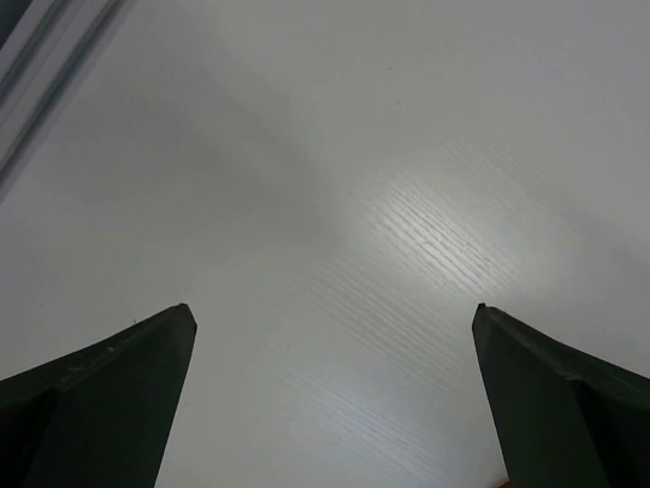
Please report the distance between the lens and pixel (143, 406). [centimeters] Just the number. 11.4
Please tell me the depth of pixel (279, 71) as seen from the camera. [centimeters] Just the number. 29.7
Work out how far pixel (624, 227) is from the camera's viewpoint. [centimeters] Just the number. 32.9
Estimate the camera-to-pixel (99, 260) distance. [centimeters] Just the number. 31.6
